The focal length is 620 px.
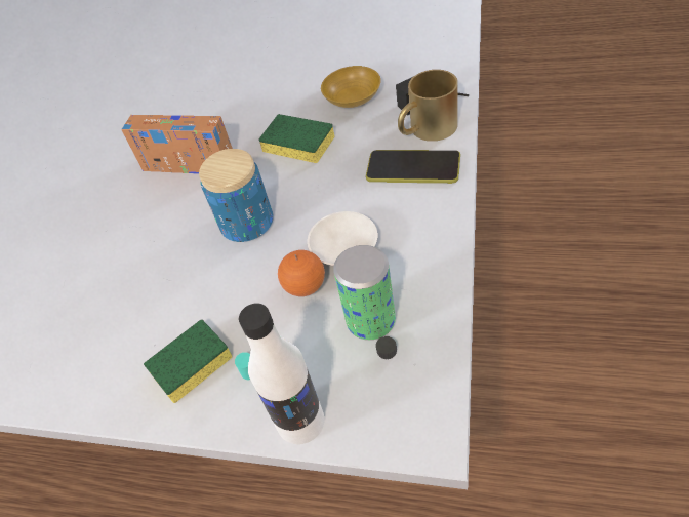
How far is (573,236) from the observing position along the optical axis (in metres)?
1.663

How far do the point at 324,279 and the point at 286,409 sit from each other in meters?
0.261

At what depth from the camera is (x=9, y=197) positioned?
110.6cm

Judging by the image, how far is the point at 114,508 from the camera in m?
1.356

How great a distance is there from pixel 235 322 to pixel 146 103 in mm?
601

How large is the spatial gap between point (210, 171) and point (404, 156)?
1.049 ft

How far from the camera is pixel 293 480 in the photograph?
1.348 meters

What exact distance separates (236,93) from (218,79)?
0.071 meters

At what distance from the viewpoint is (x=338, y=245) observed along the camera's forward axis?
3.019ft

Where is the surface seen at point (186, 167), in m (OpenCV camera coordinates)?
(-0.276, -0.158, 1.065)

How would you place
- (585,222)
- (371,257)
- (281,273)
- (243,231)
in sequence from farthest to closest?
(585,222)
(243,231)
(281,273)
(371,257)

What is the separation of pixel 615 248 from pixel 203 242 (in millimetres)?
1115

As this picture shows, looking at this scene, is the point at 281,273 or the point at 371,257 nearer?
the point at 371,257

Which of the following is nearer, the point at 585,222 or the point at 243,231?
the point at 243,231

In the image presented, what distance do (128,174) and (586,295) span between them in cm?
109.7

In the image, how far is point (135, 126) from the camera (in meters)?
1.022

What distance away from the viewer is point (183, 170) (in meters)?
1.073

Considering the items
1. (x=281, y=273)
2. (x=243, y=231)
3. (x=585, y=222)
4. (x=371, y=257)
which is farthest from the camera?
(x=585, y=222)

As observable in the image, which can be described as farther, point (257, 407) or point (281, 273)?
point (281, 273)

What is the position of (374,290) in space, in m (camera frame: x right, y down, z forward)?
(0.035, 0.038, 0.733)

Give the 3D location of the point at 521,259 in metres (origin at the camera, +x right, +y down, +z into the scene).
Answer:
(0.454, 0.001, 1.639)

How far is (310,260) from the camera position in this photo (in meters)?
0.841

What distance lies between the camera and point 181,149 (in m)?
1.030
